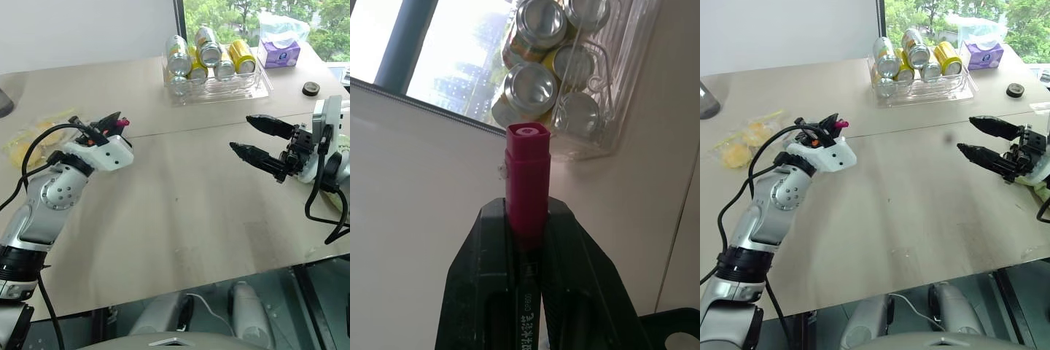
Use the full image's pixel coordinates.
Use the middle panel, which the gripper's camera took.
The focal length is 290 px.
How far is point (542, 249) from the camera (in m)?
0.076
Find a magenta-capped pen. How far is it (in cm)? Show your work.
Location: (527, 176)
Edges: (505, 185), (549, 185)
Span in the image = 549 - 505 = 44 px
True span ≈ 1.1 cm
Depth = focal length · true span / span in the image = 290 · 1.1 / 44 = 7.2 cm
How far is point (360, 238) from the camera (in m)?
0.606
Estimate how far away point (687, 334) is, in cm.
15.4
